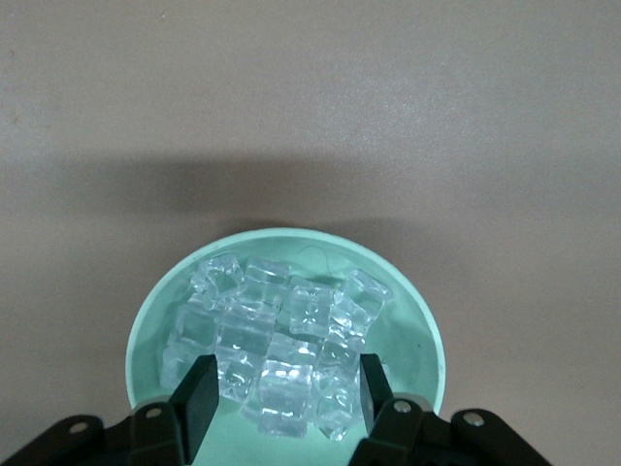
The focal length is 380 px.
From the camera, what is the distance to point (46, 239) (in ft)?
0.646

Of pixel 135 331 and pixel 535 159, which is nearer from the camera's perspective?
pixel 135 331

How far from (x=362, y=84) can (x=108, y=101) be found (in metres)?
0.124

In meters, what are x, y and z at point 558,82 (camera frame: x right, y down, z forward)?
(0.121, -0.075, 0.182)

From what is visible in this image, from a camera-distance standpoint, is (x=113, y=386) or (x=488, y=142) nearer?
(x=488, y=142)

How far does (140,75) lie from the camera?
0.589 feet

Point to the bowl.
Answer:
(291, 239)

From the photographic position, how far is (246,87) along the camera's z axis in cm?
18.1

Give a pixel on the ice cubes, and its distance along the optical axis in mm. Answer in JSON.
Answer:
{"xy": [280, 329], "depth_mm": 187}

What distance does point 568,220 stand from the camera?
0.198m

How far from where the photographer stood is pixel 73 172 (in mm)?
189

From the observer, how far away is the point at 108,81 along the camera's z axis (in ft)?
0.591

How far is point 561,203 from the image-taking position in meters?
0.196

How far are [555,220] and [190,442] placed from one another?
0.200 metres

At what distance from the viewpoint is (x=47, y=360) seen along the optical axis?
21.3 cm

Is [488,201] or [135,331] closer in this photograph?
[135,331]

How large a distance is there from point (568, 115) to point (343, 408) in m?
0.187

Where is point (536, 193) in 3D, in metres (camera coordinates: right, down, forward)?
(0.117, -0.021, 0.194)

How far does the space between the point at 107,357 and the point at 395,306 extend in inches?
6.48
